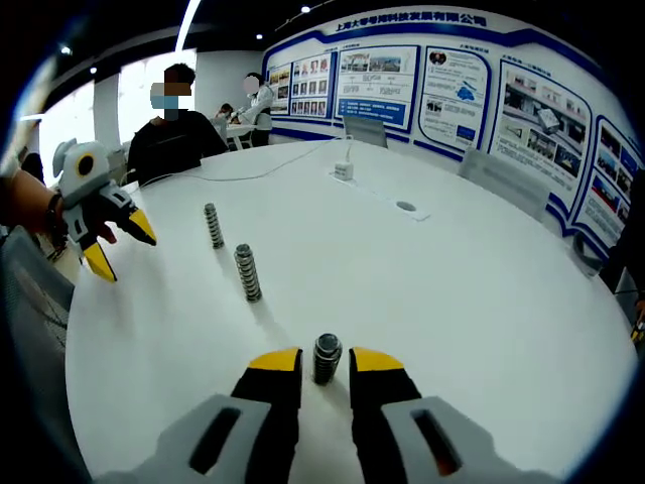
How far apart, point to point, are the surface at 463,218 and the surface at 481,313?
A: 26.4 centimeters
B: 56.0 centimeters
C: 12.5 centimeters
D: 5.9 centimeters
A

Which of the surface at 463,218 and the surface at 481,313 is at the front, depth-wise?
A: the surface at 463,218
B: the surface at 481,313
B

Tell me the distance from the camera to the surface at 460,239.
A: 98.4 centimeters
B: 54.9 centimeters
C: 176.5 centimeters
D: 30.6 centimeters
D

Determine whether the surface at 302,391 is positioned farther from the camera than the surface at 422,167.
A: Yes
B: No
B

